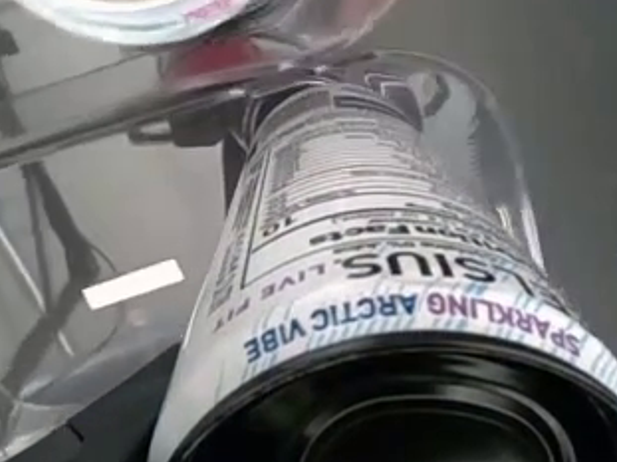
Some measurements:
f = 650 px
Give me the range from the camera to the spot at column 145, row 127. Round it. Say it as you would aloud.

twenty-four centimetres

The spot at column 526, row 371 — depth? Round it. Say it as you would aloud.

six centimetres

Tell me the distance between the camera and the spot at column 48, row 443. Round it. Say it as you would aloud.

seven centimetres

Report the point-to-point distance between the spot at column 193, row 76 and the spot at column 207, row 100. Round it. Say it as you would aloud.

one centimetre

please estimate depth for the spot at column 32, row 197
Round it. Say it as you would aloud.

twenty-four centimetres

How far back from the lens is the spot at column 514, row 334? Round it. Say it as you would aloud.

six centimetres

